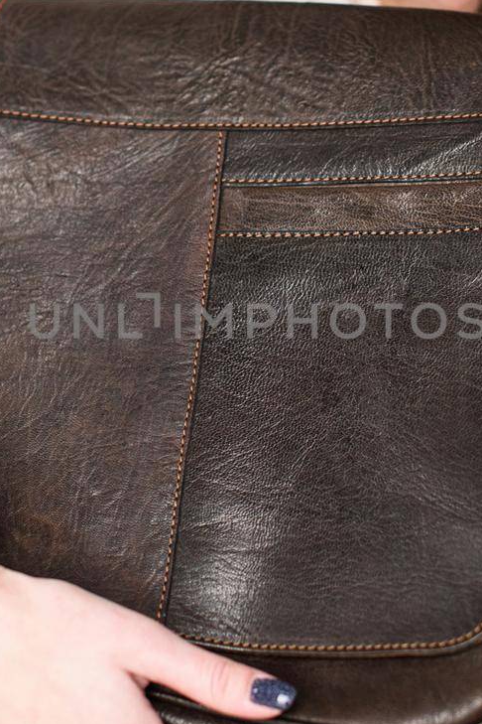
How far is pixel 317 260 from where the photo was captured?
69 centimetres

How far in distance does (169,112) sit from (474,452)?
0.81 feet

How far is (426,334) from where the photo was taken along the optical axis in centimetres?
66

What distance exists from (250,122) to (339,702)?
0.30 m

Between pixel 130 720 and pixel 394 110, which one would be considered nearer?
pixel 130 720

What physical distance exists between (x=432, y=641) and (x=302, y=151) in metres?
0.26

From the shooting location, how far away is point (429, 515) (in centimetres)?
63

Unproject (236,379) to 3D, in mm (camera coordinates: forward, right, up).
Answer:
(674, -2, -8)

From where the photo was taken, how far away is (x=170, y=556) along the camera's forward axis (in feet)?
2.13

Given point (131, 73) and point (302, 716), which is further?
point (131, 73)

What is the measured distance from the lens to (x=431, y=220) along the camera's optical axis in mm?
678

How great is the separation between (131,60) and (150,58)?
0.03 feet

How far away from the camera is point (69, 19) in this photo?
2.51 feet

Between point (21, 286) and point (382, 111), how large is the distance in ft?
0.67

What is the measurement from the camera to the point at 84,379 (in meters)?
0.69

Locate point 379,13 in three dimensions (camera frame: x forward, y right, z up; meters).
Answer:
(0.75, 0.07, 0.19)

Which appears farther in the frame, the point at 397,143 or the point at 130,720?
the point at 397,143

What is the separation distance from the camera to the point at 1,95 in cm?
75

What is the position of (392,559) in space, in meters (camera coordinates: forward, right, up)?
(0.62, 0.07, -0.09)

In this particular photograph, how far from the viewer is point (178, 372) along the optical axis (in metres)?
0.68

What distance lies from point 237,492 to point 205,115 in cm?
20
